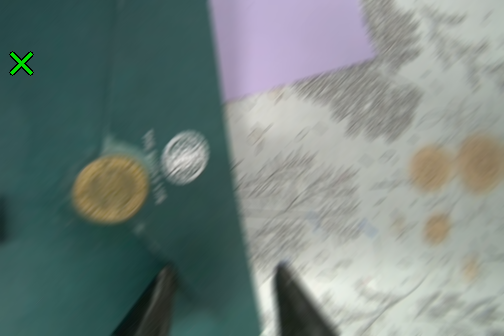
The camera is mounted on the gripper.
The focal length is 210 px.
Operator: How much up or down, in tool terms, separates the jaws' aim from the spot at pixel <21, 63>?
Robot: up 8.1 cm
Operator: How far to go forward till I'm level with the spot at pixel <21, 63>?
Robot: 1.4 cm
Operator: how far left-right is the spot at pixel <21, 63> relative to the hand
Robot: left 7.0 cm
